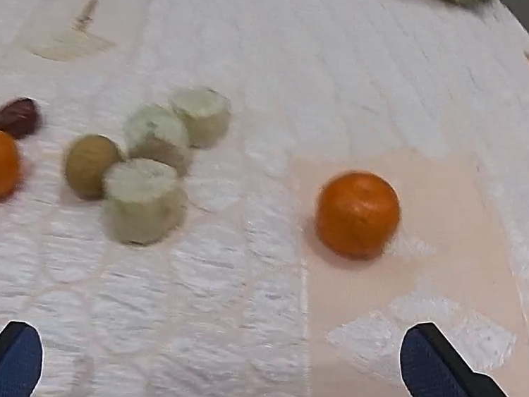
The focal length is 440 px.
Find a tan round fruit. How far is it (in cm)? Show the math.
Pixel: (91, 154)
Endpoints: (74, 193), (103, 137)
Span in pixels = √((103 - 74)² + (193 - 137)²) = 63 px
Real span ≈ 2.8 cm
Depth = focal length × real span / span in pixels = 440 × 2.8 / 63 = 19.6 cm
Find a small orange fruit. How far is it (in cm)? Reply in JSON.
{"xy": [357, 204], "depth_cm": 16.0}
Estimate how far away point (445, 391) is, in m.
0.081
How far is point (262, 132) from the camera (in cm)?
22.3
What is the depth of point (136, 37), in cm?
29.4
